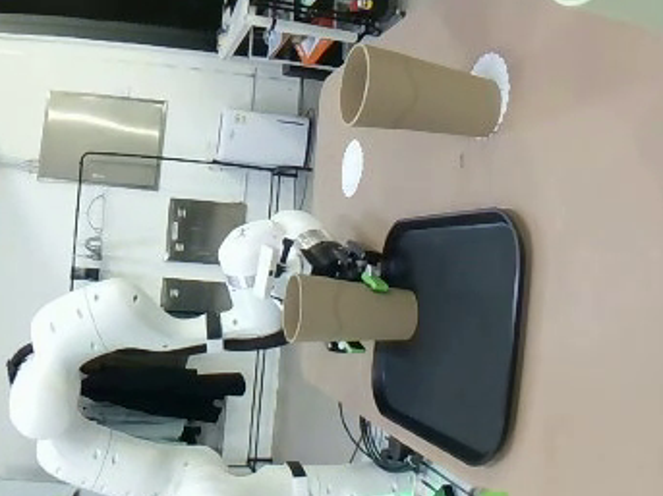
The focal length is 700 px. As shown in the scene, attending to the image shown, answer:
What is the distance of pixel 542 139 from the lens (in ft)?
2.146

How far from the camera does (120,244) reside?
177.61 inches

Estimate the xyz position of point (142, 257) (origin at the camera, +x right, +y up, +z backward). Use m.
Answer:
(-1.273, -0.057, -4.545)

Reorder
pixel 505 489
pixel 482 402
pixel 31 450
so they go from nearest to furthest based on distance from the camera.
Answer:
pixel 505 489 < pixel 482 402 < pixel 31 450

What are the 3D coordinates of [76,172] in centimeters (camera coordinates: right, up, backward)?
(-170.7, 53.2, -443.6)

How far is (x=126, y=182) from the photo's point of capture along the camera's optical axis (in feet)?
14.839

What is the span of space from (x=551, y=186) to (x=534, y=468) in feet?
0.860

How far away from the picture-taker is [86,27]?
14.830 ft

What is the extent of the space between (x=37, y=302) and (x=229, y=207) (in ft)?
4.814

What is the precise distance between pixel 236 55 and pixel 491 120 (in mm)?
4205

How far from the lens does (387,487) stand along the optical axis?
115.8cm

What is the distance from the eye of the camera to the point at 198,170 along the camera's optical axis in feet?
15.266

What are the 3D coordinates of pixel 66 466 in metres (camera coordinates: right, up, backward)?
(-0.414, -0.343, -0.995)

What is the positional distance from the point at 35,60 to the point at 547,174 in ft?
14.924

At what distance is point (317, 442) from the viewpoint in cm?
393.4

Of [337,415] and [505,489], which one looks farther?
[337,415]

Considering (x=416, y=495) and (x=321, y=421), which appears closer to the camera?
(x=416, y=495)

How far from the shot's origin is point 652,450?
46.8cm

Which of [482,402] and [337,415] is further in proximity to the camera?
[337,415]

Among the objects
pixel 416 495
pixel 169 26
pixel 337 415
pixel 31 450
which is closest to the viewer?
pixel 416 495

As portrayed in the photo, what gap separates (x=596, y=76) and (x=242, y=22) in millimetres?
3092

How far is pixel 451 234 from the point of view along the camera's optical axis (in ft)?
2.673

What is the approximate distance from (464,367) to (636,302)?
0.273 meters
